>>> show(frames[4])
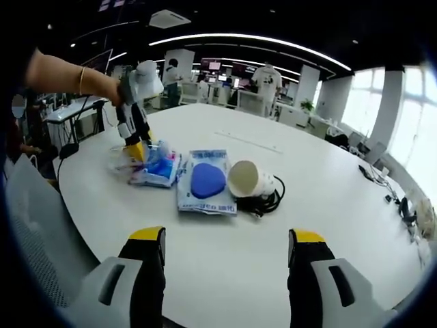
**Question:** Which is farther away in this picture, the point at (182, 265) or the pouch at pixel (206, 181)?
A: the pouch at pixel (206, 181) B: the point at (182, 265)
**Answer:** A

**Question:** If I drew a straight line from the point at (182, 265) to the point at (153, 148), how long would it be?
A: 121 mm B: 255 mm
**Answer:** B

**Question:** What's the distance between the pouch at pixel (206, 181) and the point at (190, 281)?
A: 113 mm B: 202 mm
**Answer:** B

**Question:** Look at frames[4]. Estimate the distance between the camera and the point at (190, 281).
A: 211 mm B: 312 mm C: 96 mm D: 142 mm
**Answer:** D

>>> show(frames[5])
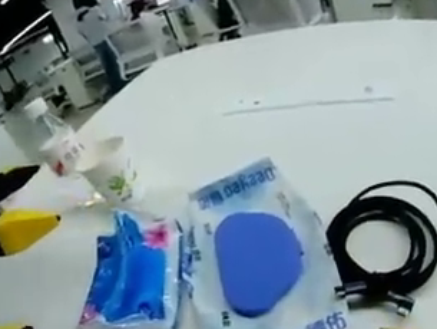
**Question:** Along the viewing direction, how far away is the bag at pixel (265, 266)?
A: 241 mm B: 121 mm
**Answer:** A

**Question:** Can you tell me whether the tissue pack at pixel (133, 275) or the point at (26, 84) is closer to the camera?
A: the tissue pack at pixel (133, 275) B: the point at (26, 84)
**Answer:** A

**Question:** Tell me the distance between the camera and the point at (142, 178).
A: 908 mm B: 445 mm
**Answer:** B

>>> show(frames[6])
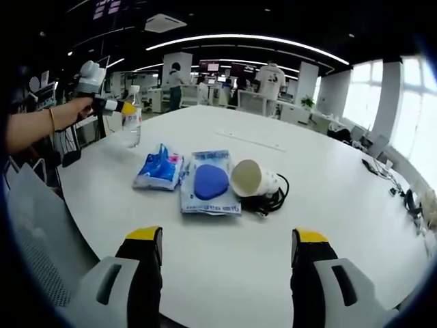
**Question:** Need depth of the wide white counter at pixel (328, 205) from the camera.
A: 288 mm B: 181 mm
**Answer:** A

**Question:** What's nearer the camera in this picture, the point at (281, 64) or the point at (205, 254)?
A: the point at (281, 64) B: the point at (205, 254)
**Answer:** B

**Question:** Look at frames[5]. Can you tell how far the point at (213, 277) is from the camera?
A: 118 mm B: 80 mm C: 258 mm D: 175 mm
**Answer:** C

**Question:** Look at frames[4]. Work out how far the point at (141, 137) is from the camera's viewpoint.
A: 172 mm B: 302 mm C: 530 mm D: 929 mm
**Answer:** B

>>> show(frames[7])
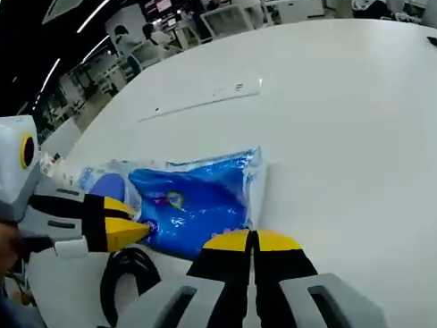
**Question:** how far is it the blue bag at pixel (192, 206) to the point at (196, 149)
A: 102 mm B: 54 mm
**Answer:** A

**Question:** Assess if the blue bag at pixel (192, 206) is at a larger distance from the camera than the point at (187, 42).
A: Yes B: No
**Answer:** B

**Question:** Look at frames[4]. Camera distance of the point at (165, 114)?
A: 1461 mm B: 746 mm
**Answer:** B

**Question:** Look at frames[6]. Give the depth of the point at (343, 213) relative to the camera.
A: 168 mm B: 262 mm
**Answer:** B

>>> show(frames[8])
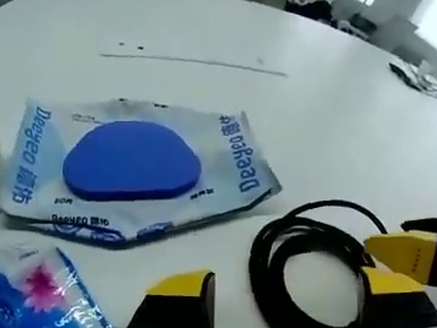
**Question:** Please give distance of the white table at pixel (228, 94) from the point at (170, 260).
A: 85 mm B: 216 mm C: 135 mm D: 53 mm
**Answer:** B

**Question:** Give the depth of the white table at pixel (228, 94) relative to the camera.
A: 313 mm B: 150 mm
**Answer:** A

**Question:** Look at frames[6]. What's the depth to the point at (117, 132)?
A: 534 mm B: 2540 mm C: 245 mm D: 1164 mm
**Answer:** A

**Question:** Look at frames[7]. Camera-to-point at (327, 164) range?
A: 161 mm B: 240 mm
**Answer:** A

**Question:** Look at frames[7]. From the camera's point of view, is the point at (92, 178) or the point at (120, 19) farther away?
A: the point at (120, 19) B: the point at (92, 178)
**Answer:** A

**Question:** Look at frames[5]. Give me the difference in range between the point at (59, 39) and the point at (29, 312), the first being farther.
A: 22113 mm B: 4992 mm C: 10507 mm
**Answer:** B

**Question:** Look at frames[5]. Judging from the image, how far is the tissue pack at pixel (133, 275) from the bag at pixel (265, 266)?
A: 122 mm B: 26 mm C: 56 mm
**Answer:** A

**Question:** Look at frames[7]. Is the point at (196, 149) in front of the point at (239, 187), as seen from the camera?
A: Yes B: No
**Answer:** B

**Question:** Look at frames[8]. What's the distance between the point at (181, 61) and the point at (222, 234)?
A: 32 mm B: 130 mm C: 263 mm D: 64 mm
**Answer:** C

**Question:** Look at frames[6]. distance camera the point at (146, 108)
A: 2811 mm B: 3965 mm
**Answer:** B

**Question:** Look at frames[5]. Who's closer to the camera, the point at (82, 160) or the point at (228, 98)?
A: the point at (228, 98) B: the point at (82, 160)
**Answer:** B

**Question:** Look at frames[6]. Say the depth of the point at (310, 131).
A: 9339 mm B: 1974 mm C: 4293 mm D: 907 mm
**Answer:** D

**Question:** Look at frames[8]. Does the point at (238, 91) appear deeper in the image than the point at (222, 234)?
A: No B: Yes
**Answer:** B

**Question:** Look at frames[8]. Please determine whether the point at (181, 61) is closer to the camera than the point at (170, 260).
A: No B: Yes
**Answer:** A

